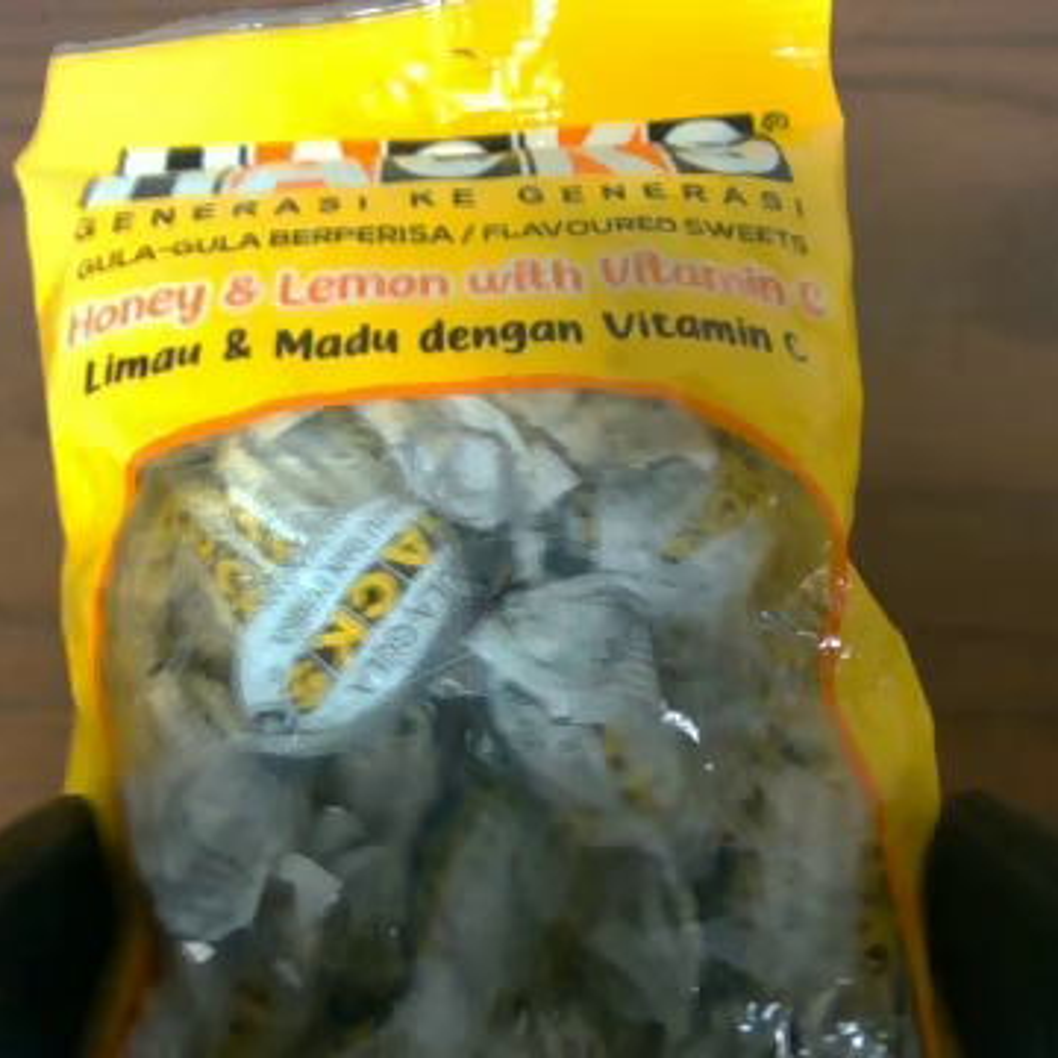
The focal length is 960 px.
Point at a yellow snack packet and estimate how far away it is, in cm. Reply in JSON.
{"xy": [501, 765], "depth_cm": 8.7}
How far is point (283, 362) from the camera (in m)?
0.103
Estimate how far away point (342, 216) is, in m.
0.113
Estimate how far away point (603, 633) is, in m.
0.092
